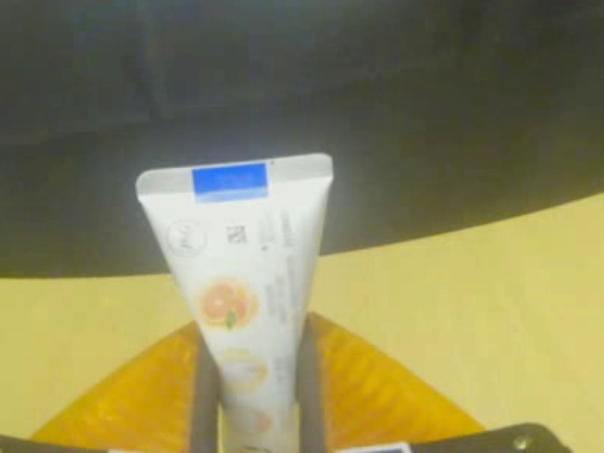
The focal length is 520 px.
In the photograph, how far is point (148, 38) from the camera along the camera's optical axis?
511 mm

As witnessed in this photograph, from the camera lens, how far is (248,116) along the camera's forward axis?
0.55 m

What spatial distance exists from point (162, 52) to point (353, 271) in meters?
0.34

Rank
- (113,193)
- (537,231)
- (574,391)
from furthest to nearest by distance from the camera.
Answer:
(113,193), (537,231), (574,391)

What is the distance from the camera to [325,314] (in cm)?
45.9

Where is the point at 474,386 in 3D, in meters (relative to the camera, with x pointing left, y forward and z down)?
(-0.126, 0.342, 0.140)

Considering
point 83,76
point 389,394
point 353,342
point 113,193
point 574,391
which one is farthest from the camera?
point 113,193

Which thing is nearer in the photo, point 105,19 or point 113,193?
point 105,19

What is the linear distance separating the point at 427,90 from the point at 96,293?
17.43 inches

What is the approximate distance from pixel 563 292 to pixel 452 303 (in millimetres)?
100

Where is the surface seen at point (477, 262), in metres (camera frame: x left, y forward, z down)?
(-0.168, 0.469, 0.046)

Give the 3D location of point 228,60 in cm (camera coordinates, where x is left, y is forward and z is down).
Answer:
(7.9, 51.6, -20.3)

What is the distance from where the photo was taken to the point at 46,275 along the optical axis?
2.305ft

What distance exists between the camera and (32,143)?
591 millimetres

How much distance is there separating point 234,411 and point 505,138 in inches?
19.43

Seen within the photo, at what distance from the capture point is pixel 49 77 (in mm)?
546

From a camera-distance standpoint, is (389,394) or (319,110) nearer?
(389,394)

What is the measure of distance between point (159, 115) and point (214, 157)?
86 millimetres

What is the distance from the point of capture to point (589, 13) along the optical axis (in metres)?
0.45

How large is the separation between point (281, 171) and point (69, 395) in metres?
0.38

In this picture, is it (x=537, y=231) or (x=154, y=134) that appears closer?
(x=537, y=231)

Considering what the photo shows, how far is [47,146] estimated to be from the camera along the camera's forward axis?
1.944 feet

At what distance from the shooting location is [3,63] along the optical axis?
53.6 centimetres
